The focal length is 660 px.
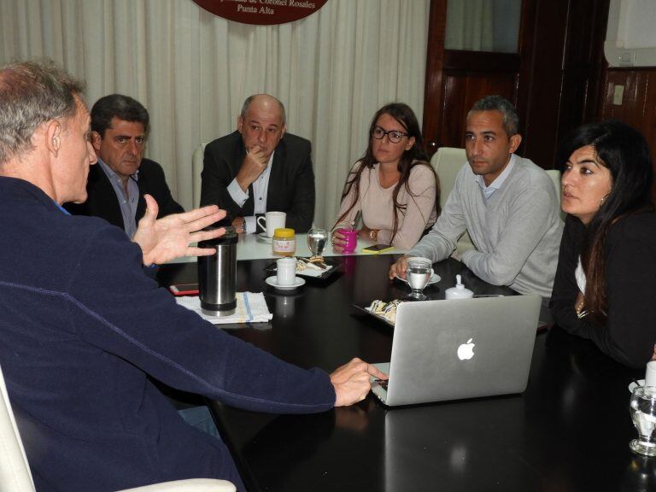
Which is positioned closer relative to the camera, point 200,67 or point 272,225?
point 272,225

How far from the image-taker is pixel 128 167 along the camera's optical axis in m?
2.78

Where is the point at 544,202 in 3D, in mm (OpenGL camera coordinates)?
(800, 159, -2451)

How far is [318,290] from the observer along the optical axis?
1971mm

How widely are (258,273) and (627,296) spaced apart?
43.0 inches

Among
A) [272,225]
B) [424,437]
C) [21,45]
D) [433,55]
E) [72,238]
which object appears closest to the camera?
[72,238]

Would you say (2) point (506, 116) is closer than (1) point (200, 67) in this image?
Yes

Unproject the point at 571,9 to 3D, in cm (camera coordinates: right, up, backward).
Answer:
(169, 164, -460)

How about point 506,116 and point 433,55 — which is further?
point 433,55

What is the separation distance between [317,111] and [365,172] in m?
1.26

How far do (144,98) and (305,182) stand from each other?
4.07 feet

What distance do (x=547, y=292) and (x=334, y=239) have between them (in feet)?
2.78

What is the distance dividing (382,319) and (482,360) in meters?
0.45

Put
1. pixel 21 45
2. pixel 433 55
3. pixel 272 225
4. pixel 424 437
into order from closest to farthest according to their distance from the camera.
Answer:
1. pixel 424 437
2. pixel 272 225
3. pixel 21 45
4. pixel 433 55

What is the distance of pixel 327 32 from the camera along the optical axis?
13.9 feet

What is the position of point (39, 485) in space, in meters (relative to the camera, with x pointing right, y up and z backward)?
(-0.47, -0.39, -1.09)

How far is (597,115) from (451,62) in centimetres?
124

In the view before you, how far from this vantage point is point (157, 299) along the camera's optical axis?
39.7 inches

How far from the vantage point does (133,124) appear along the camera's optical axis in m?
2.79

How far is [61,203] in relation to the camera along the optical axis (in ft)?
3.97

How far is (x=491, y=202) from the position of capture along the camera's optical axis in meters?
2.62

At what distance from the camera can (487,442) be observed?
112 cm

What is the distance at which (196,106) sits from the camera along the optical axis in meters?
4.04
